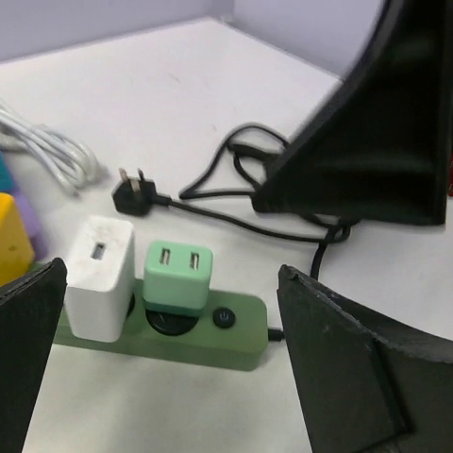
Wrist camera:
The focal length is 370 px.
The gap from the gripper tips to the green plug near [177, 277] is around 0.07 m.
The gap from the gripper tips to the white charger near [99, 263] is around 0.07 m.
The gap from the gripper tips to the green power strip near [236, 346] is around 0.12 m.
